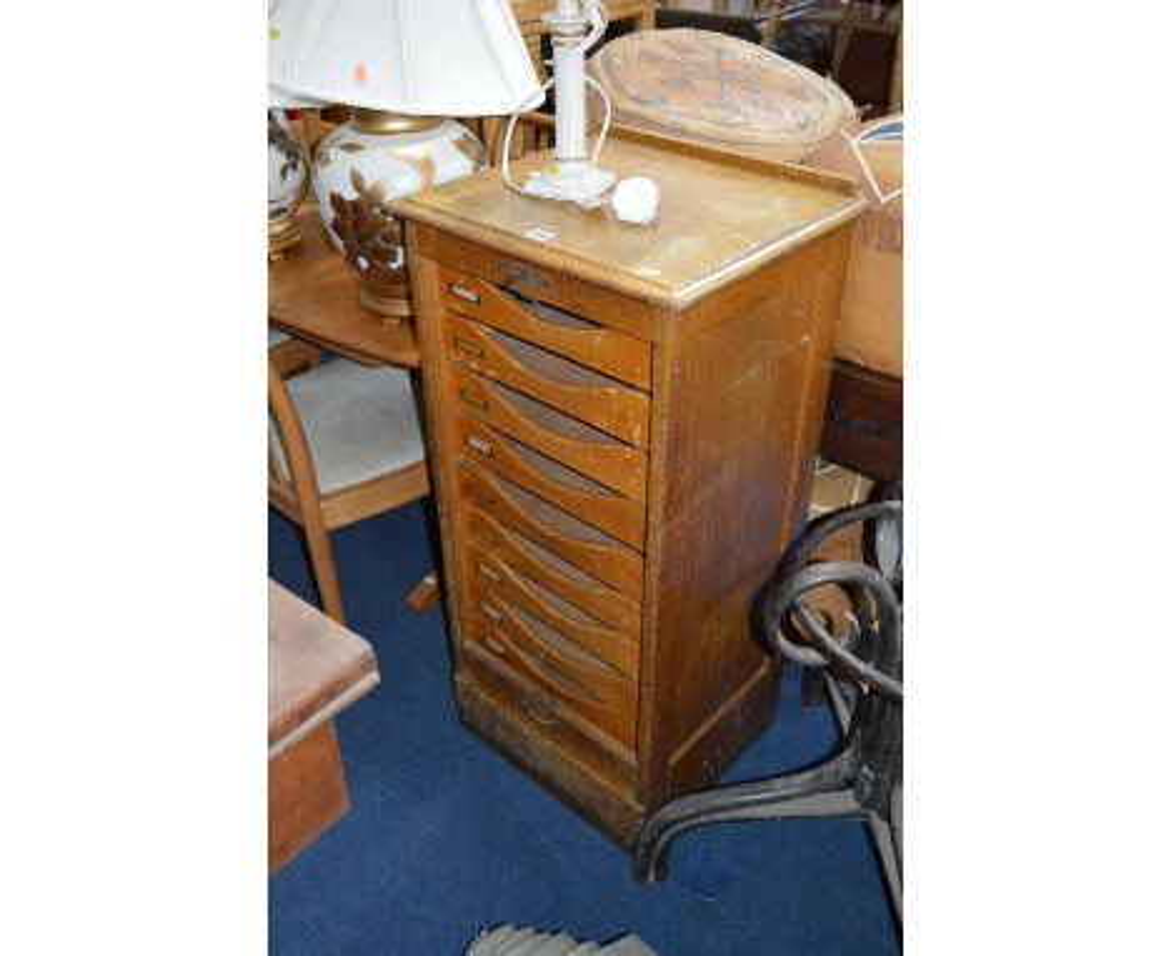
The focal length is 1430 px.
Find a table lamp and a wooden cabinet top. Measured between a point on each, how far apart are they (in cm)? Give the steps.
Table lamp: pixel (283, 173), depth ≈ 238.8 cm
Wooden cabinet top: pixel (659, 251), depth ≈ 175.5 cm
Gap in the image plane ≈ 63.8 cm
Depth gap = 238.8 − 175.5 = 63.3 cm
Distance = √(gap in the image plane² + depth gap²) = √(63.8² + 63.3²) = 89.9 cm
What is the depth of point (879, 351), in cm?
213.6
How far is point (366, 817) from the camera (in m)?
2.391
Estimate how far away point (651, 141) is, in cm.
209.4
